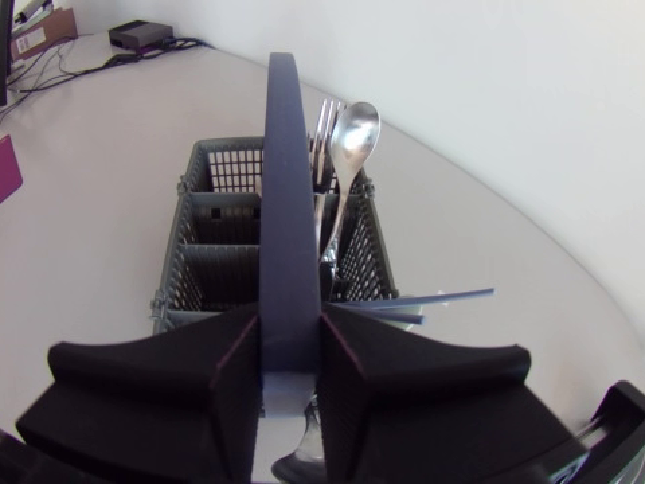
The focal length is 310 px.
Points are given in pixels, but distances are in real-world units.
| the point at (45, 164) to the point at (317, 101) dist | 52.2 centimeters |
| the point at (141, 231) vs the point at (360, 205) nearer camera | the point at (360, 205) |
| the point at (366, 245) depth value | 22.4 centimeters |
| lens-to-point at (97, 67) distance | 53.3 centimeters |
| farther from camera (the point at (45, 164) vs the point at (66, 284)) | the point at (45, 164) |
